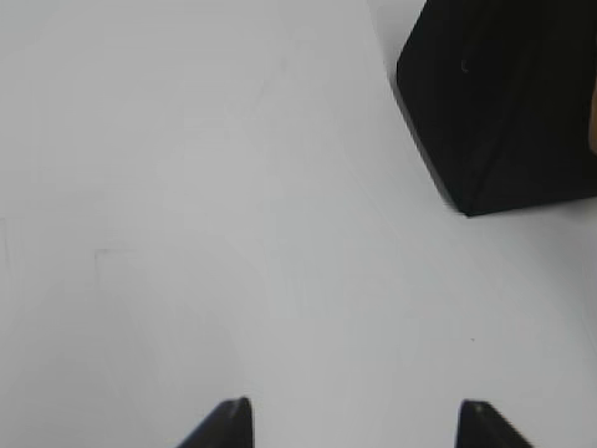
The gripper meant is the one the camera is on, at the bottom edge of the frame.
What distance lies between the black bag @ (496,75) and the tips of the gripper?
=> I'd put it at 27.0 centimetres.
